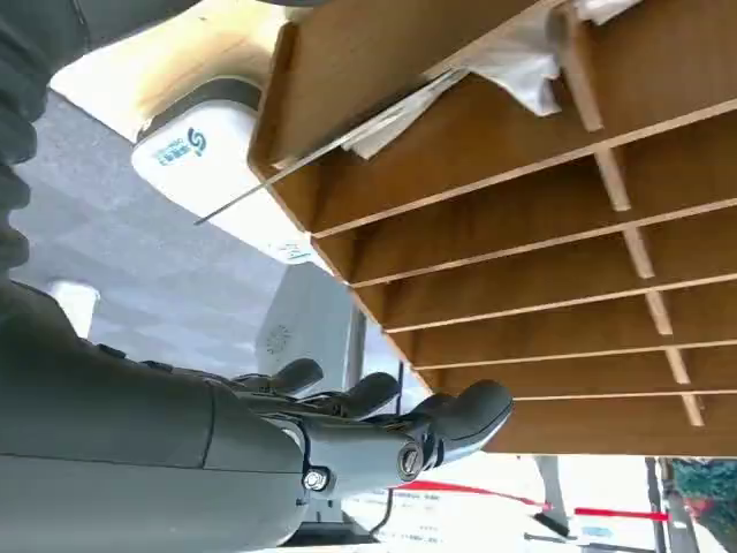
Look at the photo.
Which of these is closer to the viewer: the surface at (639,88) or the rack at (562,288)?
The surface at (639,88) is closest.
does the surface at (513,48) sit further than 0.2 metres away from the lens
nope
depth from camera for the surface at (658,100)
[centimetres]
Maybe 11.5 centimetres.
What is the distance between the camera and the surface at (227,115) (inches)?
Around 8.3 inches.
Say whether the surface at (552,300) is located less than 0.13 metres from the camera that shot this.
nope
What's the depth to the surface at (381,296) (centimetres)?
Approximately 20.2 centimetres.
